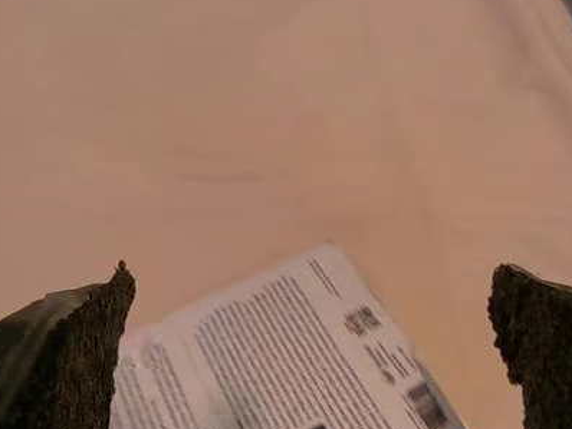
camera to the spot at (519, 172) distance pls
39.7 cm
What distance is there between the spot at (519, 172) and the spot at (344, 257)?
14.1 cm
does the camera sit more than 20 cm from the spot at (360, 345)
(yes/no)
Yes
